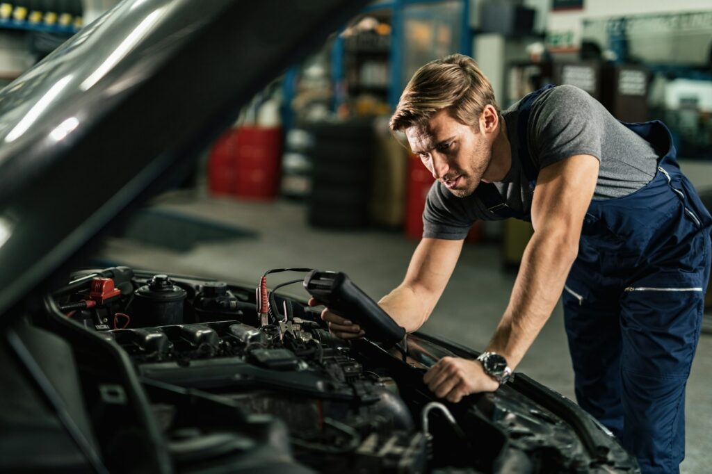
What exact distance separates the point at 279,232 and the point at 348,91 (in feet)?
8.92

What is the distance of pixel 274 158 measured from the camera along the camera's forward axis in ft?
30.0

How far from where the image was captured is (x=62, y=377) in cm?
108

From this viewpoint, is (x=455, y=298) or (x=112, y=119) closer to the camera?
(x=112, y=119)

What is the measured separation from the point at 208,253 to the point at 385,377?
468 cm

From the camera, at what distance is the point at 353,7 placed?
43.4 inches

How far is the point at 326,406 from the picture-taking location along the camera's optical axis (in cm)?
135

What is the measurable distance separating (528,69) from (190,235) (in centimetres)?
339

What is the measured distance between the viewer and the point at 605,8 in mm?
6008

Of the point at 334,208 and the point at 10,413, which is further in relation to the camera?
the point at 334,208

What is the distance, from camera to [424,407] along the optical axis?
1374 millimetres

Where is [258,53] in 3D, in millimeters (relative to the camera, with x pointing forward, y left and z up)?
(1083, 146, 275)

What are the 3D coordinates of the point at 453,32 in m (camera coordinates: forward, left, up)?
(6.96, -0.94, 1.97)

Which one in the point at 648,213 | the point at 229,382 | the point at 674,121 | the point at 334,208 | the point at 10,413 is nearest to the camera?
the point at 10,413

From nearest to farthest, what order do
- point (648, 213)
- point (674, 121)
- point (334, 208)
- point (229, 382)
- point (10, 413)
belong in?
point (10, 413) < point (229, 382) < point (648, 213) < point (674, 121) < point (334, 208)

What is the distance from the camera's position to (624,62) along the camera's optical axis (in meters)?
5.96

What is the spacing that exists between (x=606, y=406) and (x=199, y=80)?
5.78ft

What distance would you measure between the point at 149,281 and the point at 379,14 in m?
7.31

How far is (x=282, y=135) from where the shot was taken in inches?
360

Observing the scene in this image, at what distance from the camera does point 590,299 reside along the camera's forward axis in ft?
7.08

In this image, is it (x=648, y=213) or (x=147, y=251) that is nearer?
(x=648, y=213)

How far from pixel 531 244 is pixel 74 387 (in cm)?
101

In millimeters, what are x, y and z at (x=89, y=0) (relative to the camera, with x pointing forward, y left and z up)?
(9742, 3582, 3181)
